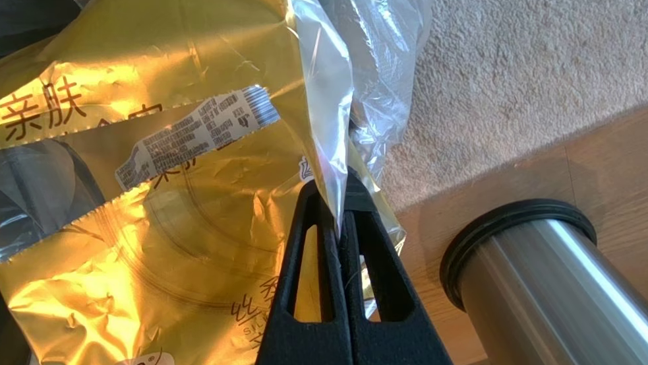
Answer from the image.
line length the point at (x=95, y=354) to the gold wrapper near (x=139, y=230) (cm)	4.7
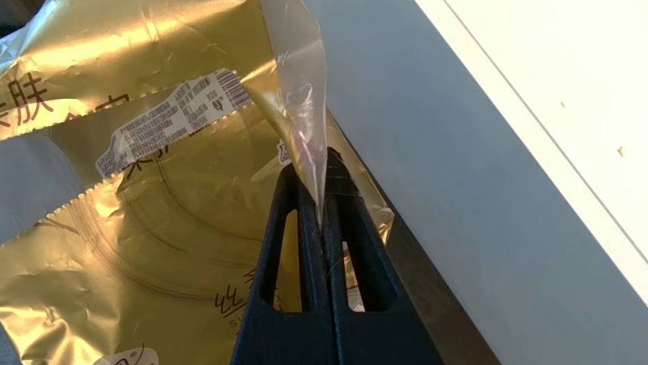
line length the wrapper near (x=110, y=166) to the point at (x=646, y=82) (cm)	37.7
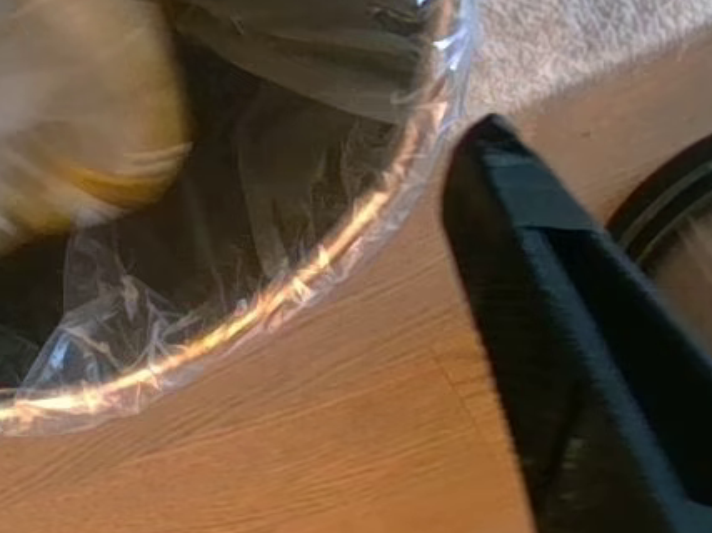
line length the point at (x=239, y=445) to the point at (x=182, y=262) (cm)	52.2
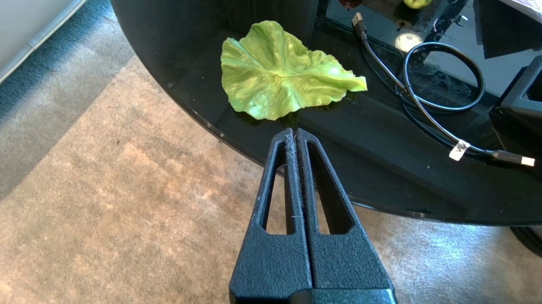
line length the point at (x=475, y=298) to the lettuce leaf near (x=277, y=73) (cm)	69.0
